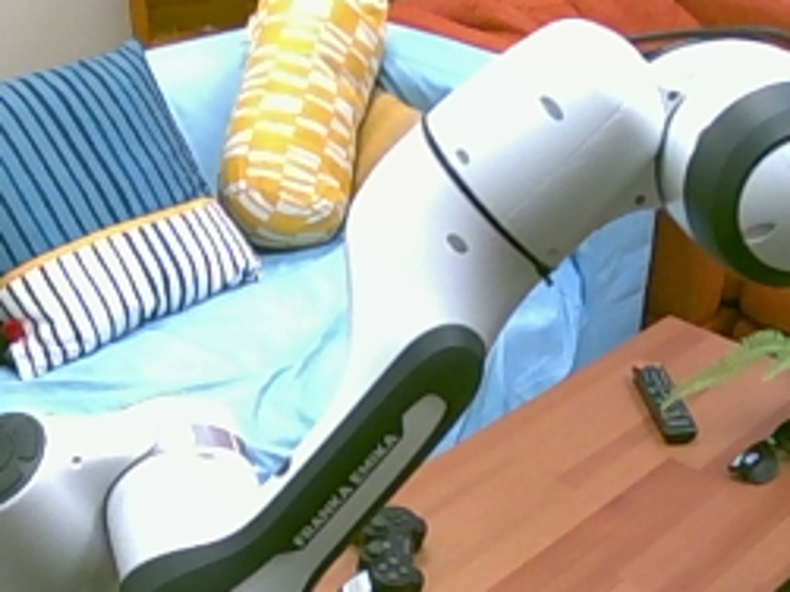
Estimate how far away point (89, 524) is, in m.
0.734
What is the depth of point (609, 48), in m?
0.647
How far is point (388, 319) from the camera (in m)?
0.662
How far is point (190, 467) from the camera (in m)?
0.725
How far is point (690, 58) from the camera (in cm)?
70.2
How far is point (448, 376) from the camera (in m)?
0.666
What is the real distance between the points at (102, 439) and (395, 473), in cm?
17.6
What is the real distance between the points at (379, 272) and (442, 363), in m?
0.060
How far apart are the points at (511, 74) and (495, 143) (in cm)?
4.0
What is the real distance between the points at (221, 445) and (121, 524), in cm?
7.5
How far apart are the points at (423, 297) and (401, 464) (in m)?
0.093
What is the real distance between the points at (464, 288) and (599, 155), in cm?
9.8
